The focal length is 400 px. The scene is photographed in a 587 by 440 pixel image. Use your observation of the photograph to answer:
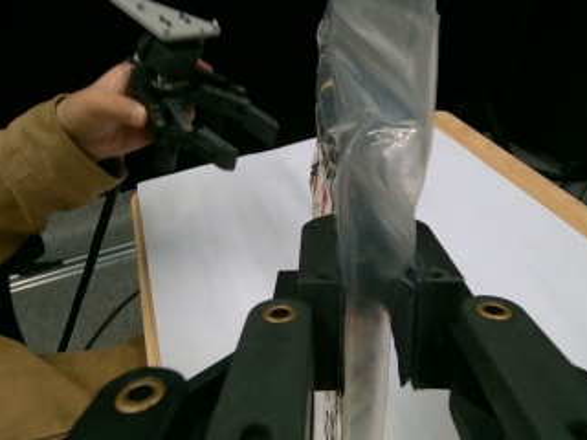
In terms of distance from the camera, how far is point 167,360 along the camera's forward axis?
1.325 feet

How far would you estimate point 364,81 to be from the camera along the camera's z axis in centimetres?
7.3

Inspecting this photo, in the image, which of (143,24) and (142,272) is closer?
(143,24)

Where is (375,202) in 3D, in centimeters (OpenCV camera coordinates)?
(1.6, -0.3, 7.5)

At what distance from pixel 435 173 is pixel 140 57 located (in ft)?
1.38

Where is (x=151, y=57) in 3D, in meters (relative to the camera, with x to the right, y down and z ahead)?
(-0.126, -0.145, 0.367)

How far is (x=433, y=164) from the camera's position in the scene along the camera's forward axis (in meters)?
0.60

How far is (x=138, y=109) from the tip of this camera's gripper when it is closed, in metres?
0.32

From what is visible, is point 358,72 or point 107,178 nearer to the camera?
point 358,72

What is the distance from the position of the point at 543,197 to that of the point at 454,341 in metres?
0.57

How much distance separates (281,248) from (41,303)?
118.8 centimetres

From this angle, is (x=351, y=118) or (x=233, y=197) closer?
(x=351, y=118)

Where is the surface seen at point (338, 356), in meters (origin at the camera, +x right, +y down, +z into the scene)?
(0.009, 0.028, 0.081)

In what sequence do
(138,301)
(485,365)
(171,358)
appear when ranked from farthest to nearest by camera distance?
(138,301)
(171,358)
(485,365)

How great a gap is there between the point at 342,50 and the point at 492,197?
1.741 ft

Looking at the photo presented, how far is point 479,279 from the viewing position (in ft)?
1.42

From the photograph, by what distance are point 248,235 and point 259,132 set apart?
0.532 feet

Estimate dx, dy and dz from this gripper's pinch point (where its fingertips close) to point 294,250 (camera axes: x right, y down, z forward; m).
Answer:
(-0.016, 0.031, 0.385)

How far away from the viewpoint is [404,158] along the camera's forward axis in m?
0.07

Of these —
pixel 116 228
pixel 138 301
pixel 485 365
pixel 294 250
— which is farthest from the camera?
pixel 116 228

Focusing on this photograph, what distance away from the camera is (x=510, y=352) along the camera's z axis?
57mm

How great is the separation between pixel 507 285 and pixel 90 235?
4.989ft

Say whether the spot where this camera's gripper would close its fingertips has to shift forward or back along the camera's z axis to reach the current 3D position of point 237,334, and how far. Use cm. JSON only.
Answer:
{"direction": "forward", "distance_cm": 30.3}

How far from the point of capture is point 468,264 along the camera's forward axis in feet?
1.47

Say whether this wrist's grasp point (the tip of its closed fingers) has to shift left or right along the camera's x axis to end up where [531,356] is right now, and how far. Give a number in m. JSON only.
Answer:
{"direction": "right", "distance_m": 0.017}

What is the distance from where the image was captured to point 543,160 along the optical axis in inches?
63.45

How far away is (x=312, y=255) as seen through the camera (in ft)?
0.29
